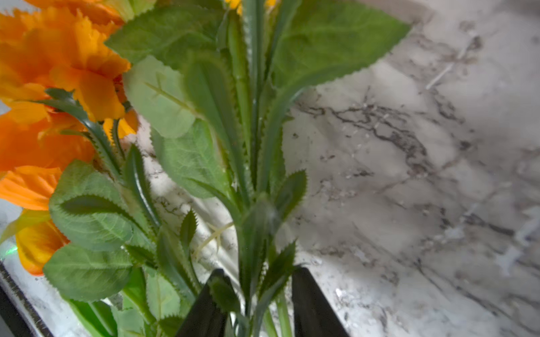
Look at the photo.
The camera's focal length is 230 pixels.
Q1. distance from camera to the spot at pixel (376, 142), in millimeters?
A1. 97 mm

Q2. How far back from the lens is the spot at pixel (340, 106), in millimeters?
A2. 98 mm

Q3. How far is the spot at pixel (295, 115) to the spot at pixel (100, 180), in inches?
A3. 4.4 in

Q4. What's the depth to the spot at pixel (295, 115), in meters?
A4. 0.104 m

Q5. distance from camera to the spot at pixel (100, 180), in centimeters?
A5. 12.0 cm

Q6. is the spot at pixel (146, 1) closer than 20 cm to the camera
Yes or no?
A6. yes

